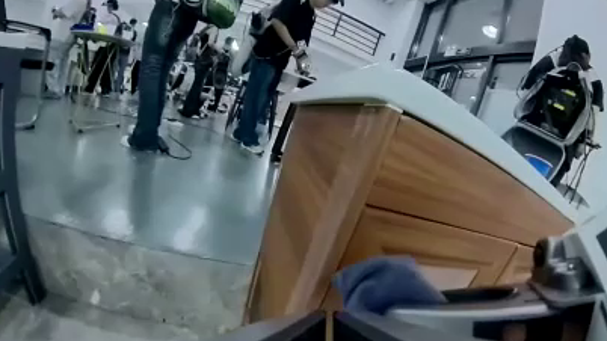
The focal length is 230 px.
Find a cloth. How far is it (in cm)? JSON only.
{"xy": [373, 285], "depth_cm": 14.8}
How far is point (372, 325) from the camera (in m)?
0.087
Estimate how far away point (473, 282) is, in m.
0.268
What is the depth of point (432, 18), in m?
3.908
